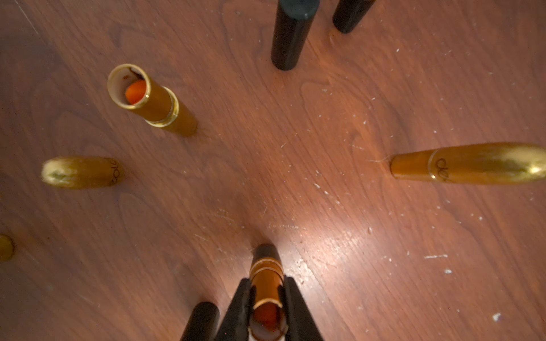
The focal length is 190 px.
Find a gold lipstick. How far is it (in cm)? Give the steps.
Position in the image: (493, 165)
Endpoints: (468, 145), (468, 183)
Size in the image = 183 − 145 = 38 px
Real size ≈ 1.8 cm
Distance from the camera = focal length × real size ÷ size in the image = 190 × 1.8 ÷ 38 = 9.0 cm
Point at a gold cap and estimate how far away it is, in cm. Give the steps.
Position in the image: (69, 172)
Endpoints: (82, 156), (82, 188)
Size in the image = 188 − 156 = 32 px
Real size ≈ 1.7 cm
Distance from the camera = focal length × real size ÷ size in the image = 190 × 1.7 ÷ 32 = 10.1 cm
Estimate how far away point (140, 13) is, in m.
0.132
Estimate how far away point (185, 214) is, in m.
0.137
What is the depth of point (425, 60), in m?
0.146
